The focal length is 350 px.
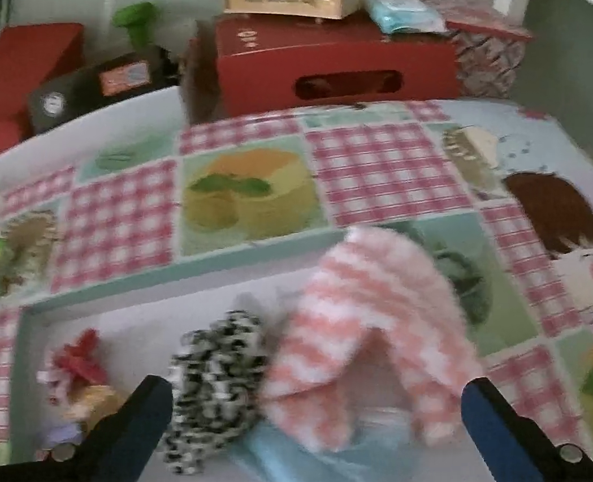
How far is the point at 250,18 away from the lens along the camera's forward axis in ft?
1.55

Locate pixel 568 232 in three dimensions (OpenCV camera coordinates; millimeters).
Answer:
(240, -15, 239)

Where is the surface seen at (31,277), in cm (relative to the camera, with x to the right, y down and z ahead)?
(-24.0, 2.5, 24.7)

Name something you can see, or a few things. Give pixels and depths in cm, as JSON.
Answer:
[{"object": "pink cloth", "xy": [364, 324], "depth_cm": 14.4}, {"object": "light blue packet", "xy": [336, 477], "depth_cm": 13.5}, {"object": "tray", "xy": [43, 319], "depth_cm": 20.5}, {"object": "scrunchie", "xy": [217, 381], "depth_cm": 14.7}]

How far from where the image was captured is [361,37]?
0.40 meters

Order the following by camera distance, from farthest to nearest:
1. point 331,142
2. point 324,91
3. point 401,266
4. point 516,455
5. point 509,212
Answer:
1. point 324,91
2. point 331,142
3. point 509,212
4. point 401,266
5. point 516,455

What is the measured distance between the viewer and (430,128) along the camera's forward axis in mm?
330

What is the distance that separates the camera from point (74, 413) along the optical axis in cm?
15.9

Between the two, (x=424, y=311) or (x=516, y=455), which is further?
(x=424, y=311)

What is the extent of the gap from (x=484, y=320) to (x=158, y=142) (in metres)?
0.34

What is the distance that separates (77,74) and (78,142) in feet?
0.28

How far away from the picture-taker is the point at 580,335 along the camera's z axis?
0.610 ft

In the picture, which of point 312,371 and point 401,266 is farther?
point 401,266

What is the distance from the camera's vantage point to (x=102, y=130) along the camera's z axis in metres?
0.35

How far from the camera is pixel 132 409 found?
0.08 meters

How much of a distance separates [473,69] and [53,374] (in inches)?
26.18

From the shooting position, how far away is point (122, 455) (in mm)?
68

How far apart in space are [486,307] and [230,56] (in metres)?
0.38
